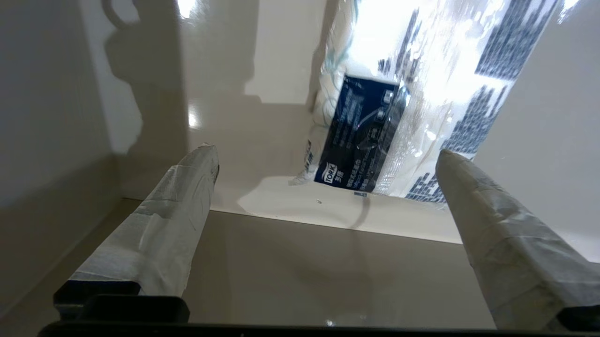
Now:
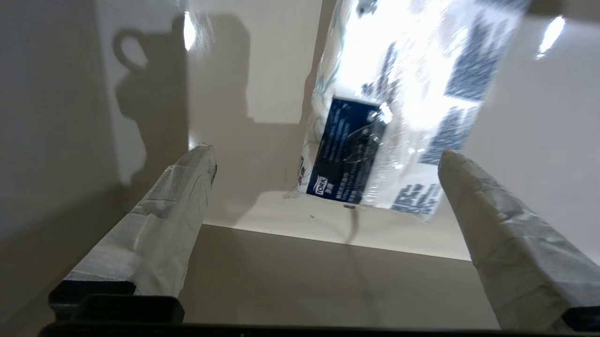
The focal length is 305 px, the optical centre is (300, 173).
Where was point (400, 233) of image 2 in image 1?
[412, 220]
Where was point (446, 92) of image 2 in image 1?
[478, 70]
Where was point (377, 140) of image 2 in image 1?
[393, 124]
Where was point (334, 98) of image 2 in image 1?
[347, 76]
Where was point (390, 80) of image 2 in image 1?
[411, 56]
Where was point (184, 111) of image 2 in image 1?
[180, 89]
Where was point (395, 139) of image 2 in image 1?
[414, 124]
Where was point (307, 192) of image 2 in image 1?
[315, 179]
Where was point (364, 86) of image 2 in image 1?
[381, 62]
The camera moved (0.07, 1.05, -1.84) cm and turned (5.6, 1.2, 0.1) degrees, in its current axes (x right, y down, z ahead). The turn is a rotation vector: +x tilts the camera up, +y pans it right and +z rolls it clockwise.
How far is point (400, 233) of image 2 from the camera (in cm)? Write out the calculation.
In image 1: (412, 220)
Lens distortion: small
With the camera's turn undone = (412, 220) rotated by (-5.6, -1.2, -0.1) degrees = (407, 250)
Parallax in y = 250 - 233 = 17 px
Pixels from centre = 250 - 173 = 77 px
Depth = (focal length * move down - pixels from centre * move ahead) / parallax = (305 * 1.05 - 77 * (-1.84)) / 17 = (320.25 - (-141.68)) / 17 = 461.93 / 17 = 27.2 cm
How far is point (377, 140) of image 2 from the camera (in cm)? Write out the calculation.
In image 1: (393, 124)
Lens distortion: small
With the camera's turn undone = (393, 124) rotated by (-5.6, -1.2, -0.1) degrees = (385, 154)
Parallax in y = 154 - 140 = 14 px
Pixels from centre = 154 - 173 = -19 px
Depth = (focal length * move down - pixels from centre * move ahead) / parallax = (305 * 1.05 - (-19) * (-1.84)) / 14 = (320.25 - 34.96) / 14 = 285.29 / 14 = 20.4 cm
